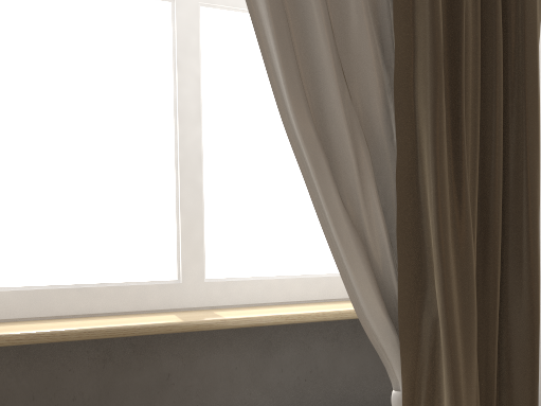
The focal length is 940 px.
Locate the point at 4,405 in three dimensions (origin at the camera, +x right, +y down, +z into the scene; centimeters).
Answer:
(-72, 55, 260)

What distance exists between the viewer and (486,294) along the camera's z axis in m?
2.50

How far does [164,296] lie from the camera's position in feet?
9.74

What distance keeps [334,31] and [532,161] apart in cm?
64

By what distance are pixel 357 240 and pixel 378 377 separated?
1070 mm

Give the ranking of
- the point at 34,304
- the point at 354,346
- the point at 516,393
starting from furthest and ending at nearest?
the point at 354,346, the point at 34,304, the point at 516,393

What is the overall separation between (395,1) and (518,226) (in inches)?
26.9

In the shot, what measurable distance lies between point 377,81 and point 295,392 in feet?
3.87

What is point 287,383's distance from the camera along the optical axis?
305cm

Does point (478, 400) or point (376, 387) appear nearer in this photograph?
point (478, 400)

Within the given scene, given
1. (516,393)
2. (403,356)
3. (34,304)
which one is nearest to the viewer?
(403,356)

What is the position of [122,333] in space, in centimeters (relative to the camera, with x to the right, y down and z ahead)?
(-39, 35, 251)

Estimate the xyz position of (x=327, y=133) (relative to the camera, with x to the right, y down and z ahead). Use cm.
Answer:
(14, -17, 233)

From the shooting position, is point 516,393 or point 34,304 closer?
point 516,393

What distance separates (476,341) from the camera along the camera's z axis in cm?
251

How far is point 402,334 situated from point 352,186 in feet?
1.28

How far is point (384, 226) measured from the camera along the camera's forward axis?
235 cm

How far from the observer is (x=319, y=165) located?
2286mm

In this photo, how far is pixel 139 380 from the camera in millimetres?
2794

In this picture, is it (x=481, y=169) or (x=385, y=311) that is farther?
(x=481, y=169)

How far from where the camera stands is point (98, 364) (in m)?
2.73

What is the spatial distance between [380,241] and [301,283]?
899 mm

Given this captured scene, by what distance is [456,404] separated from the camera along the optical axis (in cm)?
225
